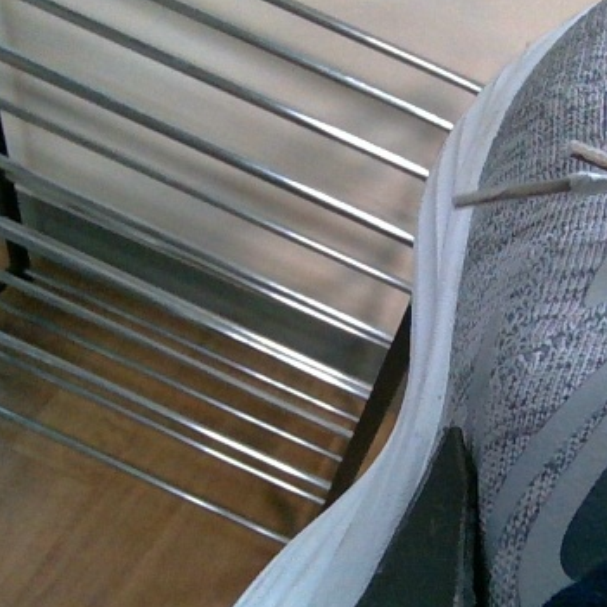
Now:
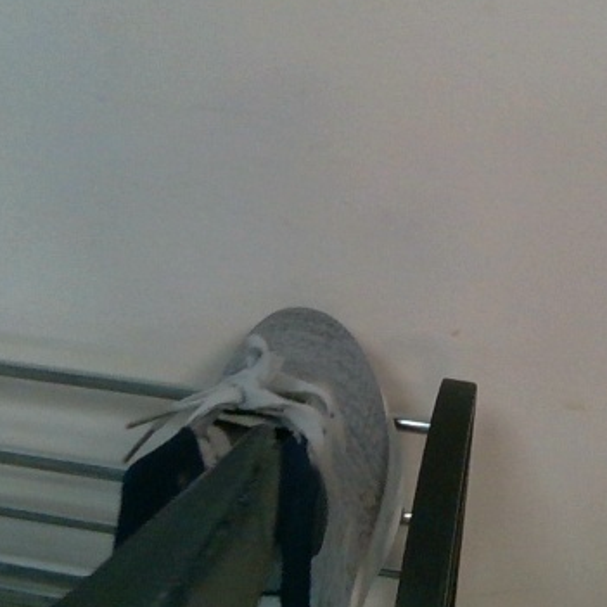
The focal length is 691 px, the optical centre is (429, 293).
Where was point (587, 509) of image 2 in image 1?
hidden
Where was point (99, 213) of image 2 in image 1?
out of view
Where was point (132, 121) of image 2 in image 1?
out of view
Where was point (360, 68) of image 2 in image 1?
out of view
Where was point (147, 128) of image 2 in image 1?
out of view
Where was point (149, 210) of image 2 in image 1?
out of view
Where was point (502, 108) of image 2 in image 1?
out of view
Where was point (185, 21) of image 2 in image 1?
out of view
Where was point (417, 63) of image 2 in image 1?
out of view
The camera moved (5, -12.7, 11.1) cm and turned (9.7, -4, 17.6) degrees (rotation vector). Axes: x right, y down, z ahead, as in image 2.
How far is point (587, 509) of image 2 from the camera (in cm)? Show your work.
Same point in image 1: hidden, so can't triangulate
Estimated depth ≈ 48.7 cm
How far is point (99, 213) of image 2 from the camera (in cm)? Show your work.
Same point in image 1: out of view, so can't triangulate
Estimated depth ≈ 37.5 cm
